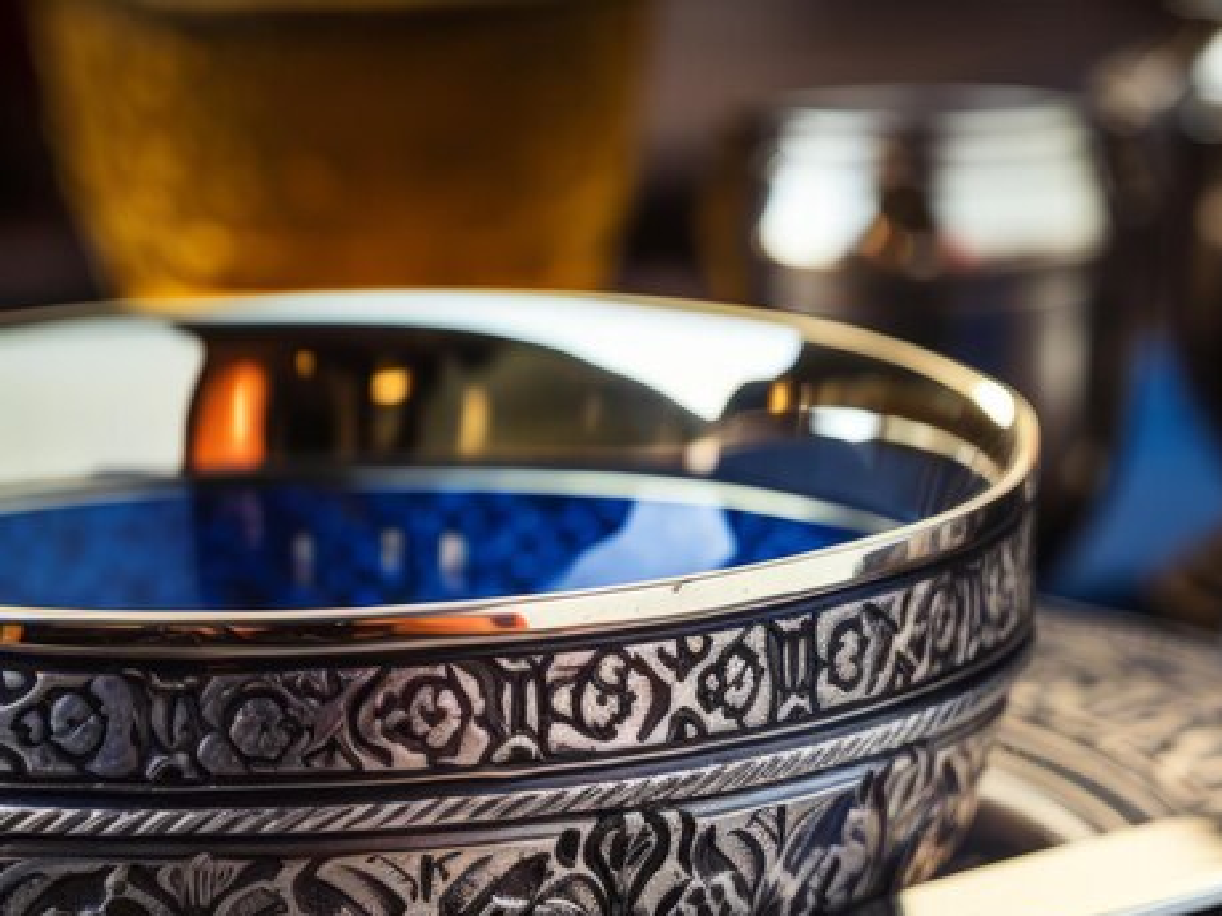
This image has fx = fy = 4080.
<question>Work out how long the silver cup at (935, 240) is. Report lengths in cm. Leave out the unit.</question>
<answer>7.5</answer>
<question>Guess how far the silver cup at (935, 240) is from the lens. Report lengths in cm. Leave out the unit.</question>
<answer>67.7</answer>
